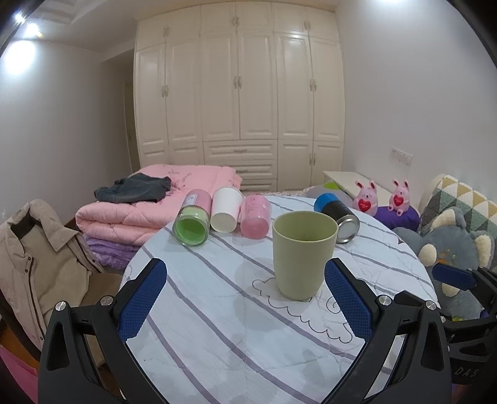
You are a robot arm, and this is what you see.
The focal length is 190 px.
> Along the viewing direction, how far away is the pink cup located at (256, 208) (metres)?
I'd say 0.361 metres.
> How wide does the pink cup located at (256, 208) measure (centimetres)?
My estimate is 5.7 centimetres.
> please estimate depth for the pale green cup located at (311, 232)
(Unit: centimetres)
Close to 25.1 centimetres.
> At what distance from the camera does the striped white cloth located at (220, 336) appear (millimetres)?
It's 181 millimetres away.
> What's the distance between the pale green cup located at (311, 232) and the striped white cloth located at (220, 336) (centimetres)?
Somewhere around 17.9 centimetres.
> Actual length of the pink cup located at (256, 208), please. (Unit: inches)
Roughly 3.4 inches.
